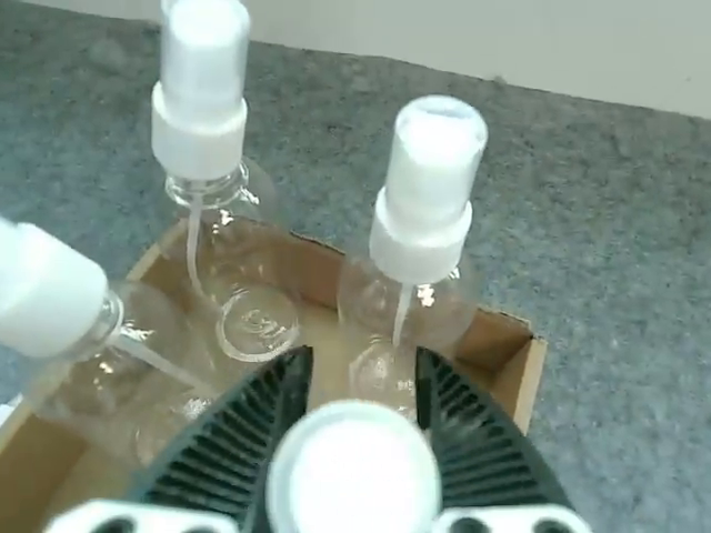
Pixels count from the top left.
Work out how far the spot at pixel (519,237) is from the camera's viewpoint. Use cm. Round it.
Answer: 26cm.
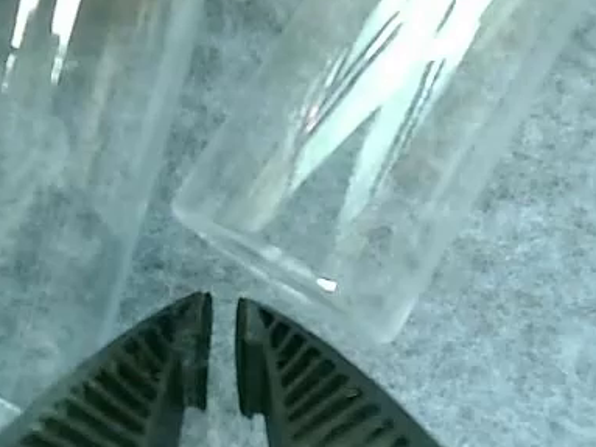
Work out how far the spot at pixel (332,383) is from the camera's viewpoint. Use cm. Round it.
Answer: 10cm.
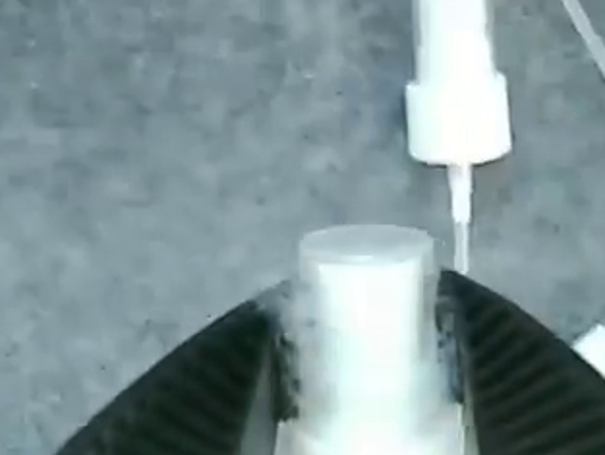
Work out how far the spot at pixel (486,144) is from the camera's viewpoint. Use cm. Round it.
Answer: 19cm.
